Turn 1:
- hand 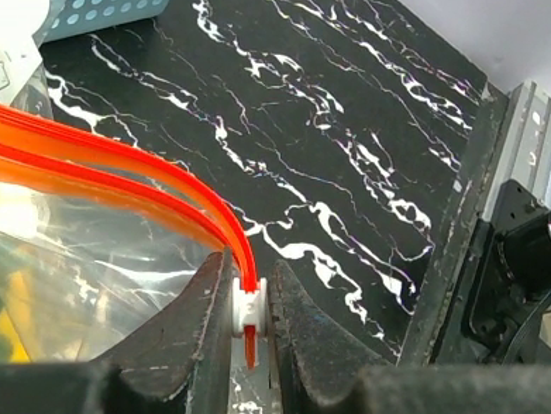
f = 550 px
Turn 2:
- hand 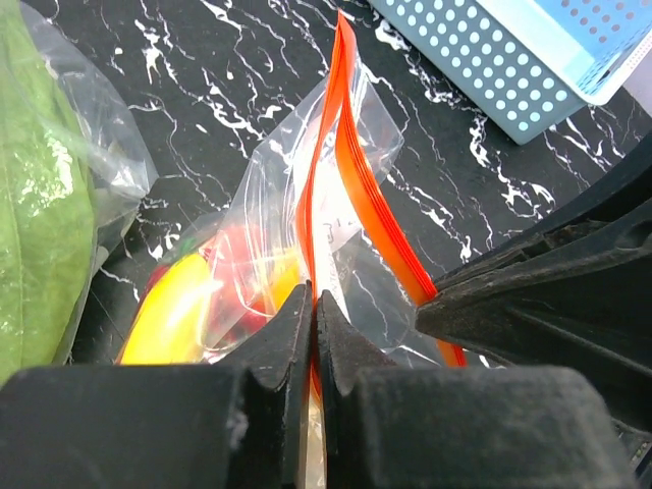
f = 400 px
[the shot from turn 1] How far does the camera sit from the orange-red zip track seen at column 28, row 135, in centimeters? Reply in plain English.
It's roughly 13.2 cm from the lens.

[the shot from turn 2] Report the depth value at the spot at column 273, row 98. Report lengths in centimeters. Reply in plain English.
Looks like 34.6 cm.

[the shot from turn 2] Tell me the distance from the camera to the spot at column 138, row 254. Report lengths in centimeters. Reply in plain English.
Around 28.0 cm.

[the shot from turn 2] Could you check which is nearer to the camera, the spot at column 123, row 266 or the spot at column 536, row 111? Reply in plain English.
The spot at column 123, row 266 is nearer.

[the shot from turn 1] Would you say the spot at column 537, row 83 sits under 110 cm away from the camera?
yes

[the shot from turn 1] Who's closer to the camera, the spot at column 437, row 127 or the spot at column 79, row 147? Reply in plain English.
It looks like the spot at column 79, row 147 is nearer.

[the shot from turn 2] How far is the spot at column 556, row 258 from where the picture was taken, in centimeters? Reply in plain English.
It's about 11.8 cm away.

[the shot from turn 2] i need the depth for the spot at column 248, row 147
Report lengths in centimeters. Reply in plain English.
It's roughly 32.6 cm from the lens.

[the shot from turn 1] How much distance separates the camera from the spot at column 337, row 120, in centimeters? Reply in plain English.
48.5 cm or so.

